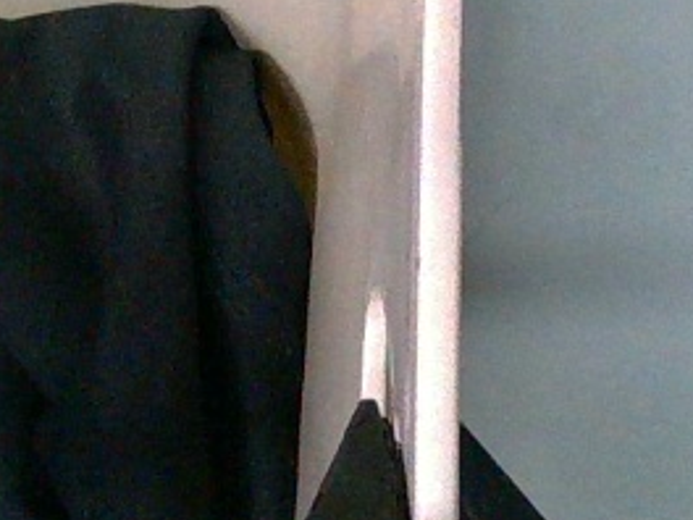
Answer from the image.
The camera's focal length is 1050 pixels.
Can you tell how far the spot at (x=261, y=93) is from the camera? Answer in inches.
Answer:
8.2 in
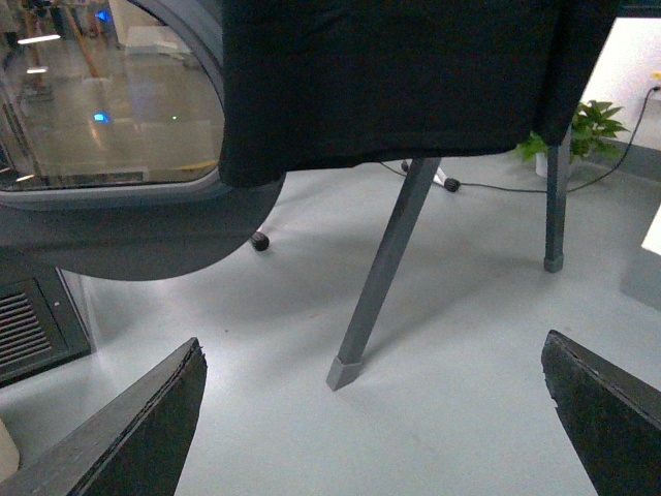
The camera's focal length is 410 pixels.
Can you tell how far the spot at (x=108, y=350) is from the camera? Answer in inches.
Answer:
33.8 in
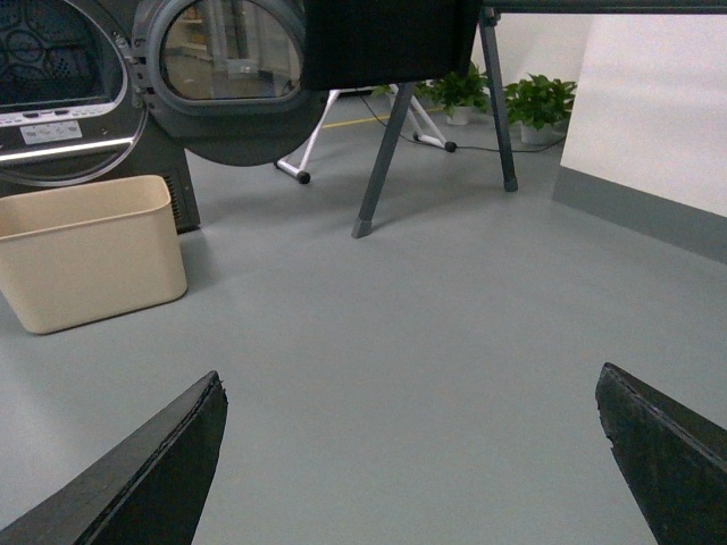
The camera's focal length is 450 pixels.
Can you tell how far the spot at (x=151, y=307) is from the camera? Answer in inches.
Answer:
40.7 in
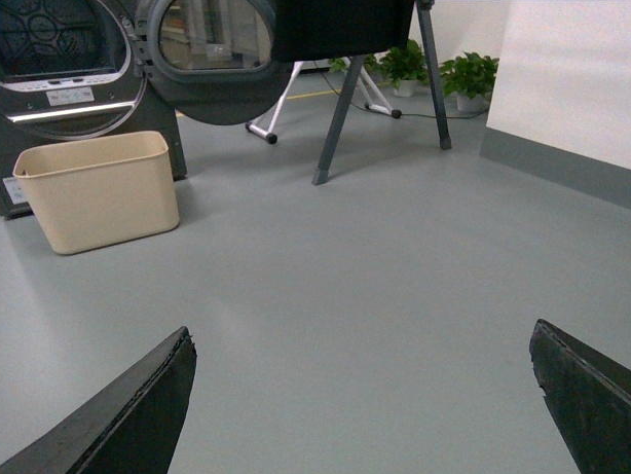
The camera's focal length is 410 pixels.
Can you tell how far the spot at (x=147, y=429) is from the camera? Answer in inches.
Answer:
3.1 in
